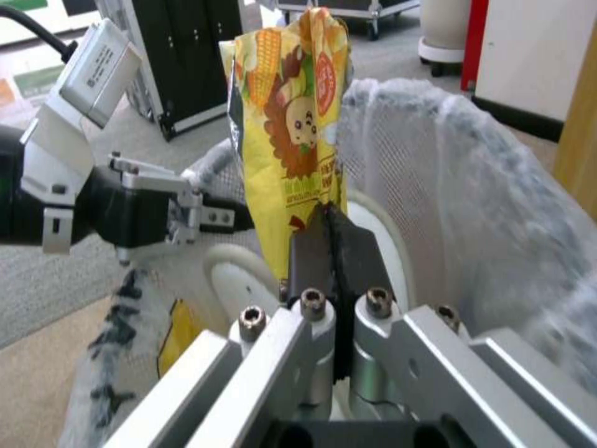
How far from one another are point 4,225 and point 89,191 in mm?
34

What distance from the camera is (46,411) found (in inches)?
18.85

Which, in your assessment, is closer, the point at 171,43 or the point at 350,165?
the point at 350,165

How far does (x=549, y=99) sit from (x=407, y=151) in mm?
993

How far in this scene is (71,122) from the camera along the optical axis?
0.143 m

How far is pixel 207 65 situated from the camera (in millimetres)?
1236

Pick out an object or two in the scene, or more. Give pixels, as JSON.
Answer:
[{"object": "yellow wrapper", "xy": [289, 125]}]

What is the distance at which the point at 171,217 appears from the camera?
0.173m

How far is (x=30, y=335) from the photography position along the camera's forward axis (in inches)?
23.45

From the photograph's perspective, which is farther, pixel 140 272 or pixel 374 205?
pixel 374 205

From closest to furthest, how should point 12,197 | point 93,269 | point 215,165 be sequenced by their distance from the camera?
point 12,197 < point 215,165 < point 93,269

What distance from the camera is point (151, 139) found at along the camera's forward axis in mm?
1246

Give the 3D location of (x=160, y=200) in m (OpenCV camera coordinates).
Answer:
(-0.075, -0.008, 0.161)

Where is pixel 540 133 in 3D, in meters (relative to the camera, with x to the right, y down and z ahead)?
(0.762, -0.207, 0.947)

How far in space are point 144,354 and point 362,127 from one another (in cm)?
16.3

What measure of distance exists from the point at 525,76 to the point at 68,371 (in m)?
1.306

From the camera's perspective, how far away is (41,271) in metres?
0.732

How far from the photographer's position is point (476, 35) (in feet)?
3.852
